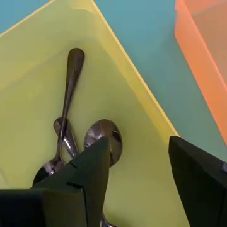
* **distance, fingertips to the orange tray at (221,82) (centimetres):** 8.3
